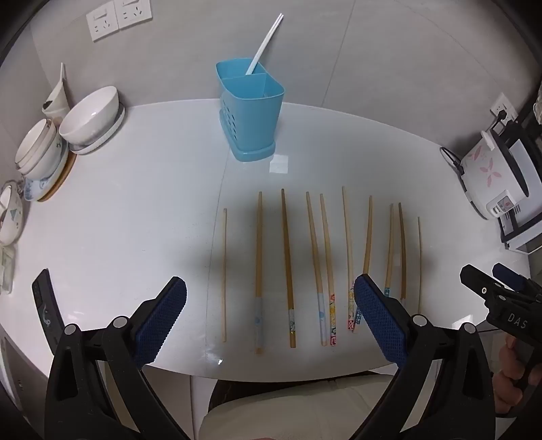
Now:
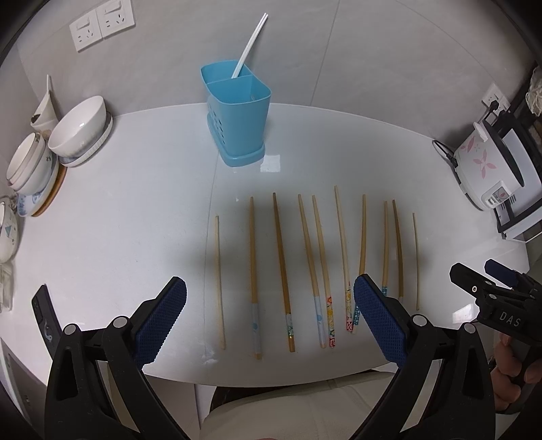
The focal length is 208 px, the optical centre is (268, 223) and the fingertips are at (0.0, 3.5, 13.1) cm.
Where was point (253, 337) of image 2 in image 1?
[255, 331]
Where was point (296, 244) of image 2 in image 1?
[303, 242]
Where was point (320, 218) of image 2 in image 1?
[327, 217]
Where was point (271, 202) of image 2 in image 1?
[279, 198]
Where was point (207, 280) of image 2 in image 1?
[212, 273]
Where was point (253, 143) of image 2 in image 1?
[264, 139]
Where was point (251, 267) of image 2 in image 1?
[256, 262]
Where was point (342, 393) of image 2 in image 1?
[344, 394]
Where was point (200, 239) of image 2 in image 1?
[207, 233]
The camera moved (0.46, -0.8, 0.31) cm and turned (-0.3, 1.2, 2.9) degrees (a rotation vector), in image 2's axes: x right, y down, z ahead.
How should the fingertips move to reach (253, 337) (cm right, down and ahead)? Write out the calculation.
In image 1: (255, 331)
Lens distortion: too large to triangulate
Estimated depth ≈ 24.5 cm
Right of the camera ≈ -2.0 cm
Down from the camera ≈ 15.0 cm
Offset = (right, down, depth) - fingertips = (-2.0, 15.0, 24.5) - (0.0, 3.5, 13.1) = (-2.0, 11.5, 11.4) cm
Between the fingers? no
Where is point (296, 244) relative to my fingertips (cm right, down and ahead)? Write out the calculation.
In image 1: (303, 242)
Lens distortion: small
Without the rotation = (303, 242) rotated by (0.3, -1.2, -2.9) degrees = (299, 239)
Shift in y = 239 - 244 = -5 px, too small to triangulate
Estimated depth ≈ 30.4 cm
Right of the camera = (x - centre x) * depth / focal length = (296 - 268) * 30.4 / 208 = 4.1 cm
Down from the camera = (y - centre y) * depth / focal length = (244 - 223) * 30.4 / 208 = 3.1 cm
Offset = (right, down, depth) - fingertips = (4.1, 3.1, 30.4) - (0.0, 3.5, 13.1) = (4.1, -0.4, 17.3) cm
Between the fingers? no
